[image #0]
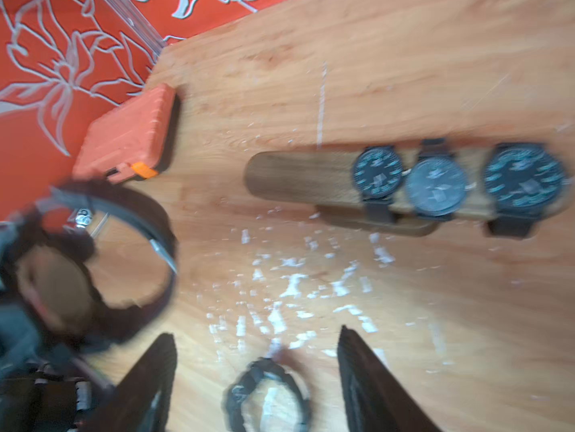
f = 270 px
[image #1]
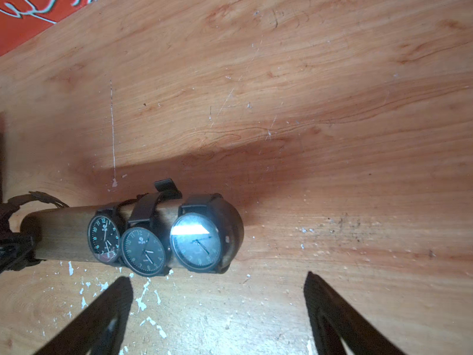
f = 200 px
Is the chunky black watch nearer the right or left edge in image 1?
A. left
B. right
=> A. left
